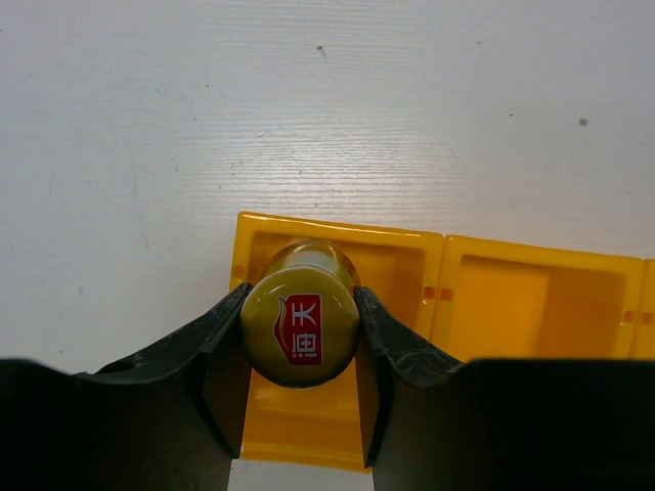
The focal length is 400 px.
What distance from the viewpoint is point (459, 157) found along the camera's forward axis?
30.5 cm

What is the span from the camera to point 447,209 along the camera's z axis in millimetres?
308

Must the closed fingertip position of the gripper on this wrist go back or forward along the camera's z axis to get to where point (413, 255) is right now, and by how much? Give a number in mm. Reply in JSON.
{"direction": "forward", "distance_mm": 87}

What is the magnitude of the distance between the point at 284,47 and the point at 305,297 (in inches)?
9.86

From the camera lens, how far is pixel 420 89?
0.989 feet

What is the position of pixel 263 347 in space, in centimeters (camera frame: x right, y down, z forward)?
(-1.6, 2.8, 11.3)

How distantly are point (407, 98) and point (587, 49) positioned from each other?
14.1 centimetres

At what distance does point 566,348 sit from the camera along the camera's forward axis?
10.93 inches

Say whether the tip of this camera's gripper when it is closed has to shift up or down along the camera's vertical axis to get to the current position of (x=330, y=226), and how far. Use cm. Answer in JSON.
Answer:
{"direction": "up", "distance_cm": 3.0}

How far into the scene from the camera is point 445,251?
23.1 centimetres

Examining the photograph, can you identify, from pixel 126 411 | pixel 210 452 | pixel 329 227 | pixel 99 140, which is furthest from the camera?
pixel 99 140

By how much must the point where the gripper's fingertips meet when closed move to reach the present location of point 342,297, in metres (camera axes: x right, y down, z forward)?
(0.012, -0.003, -0.036)

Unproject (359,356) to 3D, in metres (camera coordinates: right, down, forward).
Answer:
(0.012, 0.031, 0.117)

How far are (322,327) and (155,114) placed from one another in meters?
0.259

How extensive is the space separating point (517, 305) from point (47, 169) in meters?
0.376

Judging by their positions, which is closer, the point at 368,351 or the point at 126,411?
the point at 126,411

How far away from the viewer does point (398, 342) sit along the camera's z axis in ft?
0.298

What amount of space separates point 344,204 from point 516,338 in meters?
0.170

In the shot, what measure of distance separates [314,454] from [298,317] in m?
0.208

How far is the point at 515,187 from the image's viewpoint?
30.7cm

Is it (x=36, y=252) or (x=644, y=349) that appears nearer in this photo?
(x=644, y=349)

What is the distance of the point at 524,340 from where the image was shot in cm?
31.2

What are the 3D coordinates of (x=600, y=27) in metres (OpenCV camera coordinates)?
(0.211, -0.167, 0.299)

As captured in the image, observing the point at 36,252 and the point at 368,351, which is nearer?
the point at 368,351

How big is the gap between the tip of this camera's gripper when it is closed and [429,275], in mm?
108

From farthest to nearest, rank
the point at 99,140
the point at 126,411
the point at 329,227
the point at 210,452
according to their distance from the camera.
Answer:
the point at 99,140 > the point at 329,227 > the point at 210,452 > the point at 126,411

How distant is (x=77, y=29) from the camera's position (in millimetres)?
297
